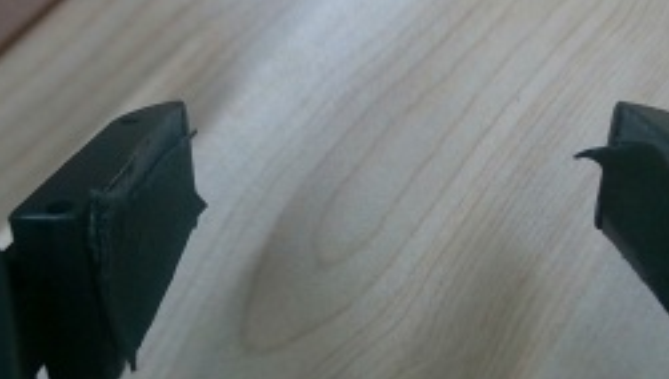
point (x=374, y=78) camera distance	13.6 cm
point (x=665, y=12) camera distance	13.8 cm
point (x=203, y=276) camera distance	12.4 cm
